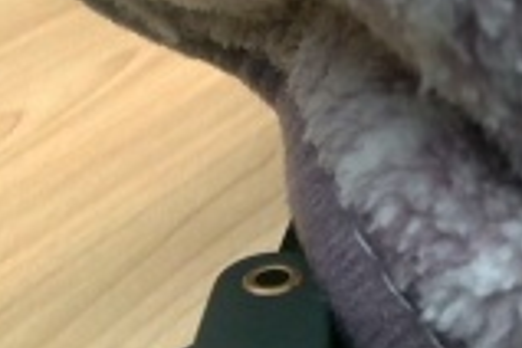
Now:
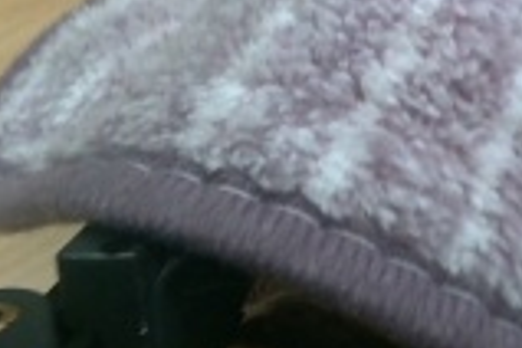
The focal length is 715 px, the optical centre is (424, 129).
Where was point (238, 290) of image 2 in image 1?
on the gripper
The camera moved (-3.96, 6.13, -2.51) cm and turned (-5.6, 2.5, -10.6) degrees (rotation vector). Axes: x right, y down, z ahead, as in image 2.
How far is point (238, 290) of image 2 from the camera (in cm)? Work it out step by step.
Match in image 1: it moves with the camera, so can't triangulate
Depth ≈ 8.6 cm
